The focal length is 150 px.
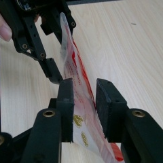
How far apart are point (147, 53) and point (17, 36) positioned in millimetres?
340

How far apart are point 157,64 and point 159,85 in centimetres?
5.8

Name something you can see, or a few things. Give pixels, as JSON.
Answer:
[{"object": "pouch", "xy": [77, 78]}]

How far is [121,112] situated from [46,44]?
1.101ft

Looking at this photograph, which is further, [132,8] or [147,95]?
[132,8]

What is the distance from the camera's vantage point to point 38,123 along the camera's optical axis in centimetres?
6.3

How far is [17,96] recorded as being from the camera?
30.5 cm

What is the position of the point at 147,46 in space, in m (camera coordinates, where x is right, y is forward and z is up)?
(0.177, 0.408, 0.094)

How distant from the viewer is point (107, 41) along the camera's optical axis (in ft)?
1.313

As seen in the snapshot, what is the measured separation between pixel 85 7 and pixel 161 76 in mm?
296

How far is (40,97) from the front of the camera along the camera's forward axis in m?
0.309

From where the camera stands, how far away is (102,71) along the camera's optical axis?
356mm

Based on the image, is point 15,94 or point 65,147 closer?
point 65,147

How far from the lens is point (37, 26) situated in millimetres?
397

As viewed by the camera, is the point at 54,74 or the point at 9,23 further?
the point at 54,74

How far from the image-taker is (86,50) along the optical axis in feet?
1.248

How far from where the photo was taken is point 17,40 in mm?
158

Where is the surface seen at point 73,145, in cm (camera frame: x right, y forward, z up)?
(-1.6, 27.6, -12.0)
